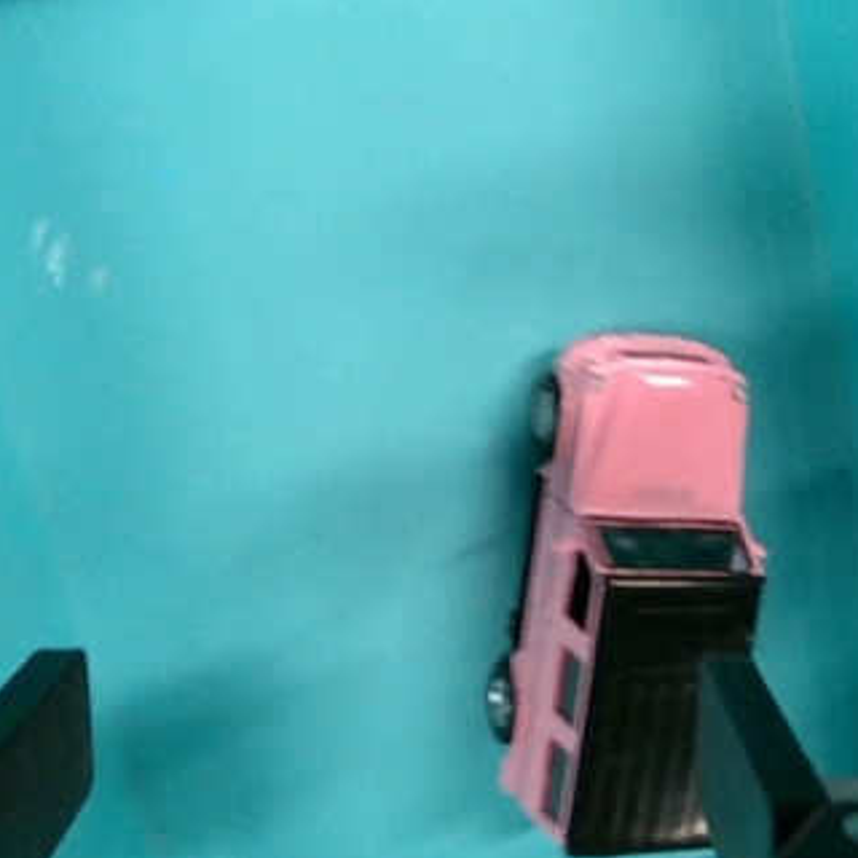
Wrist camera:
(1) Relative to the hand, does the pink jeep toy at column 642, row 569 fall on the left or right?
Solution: Right.
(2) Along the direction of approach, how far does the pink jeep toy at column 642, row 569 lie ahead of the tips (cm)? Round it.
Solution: 5 centimetres.
